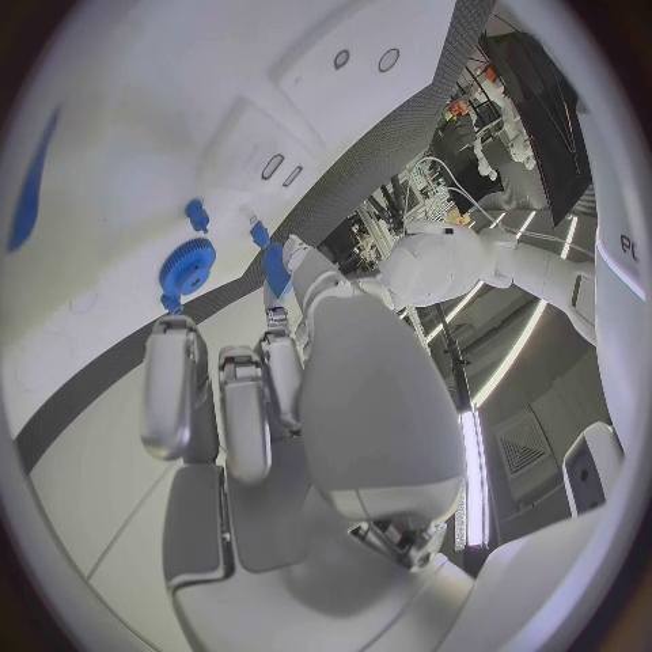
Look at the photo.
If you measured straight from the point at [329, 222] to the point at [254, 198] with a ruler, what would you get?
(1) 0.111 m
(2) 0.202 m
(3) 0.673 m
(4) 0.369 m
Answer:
4
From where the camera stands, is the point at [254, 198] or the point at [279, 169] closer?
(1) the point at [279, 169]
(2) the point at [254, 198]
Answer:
1
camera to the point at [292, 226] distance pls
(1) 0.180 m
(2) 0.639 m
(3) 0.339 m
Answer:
3
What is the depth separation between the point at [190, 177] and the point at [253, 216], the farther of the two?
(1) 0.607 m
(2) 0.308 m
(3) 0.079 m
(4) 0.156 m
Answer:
3
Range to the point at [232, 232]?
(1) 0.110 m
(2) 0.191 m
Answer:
2
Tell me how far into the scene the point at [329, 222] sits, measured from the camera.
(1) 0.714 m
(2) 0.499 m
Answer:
2
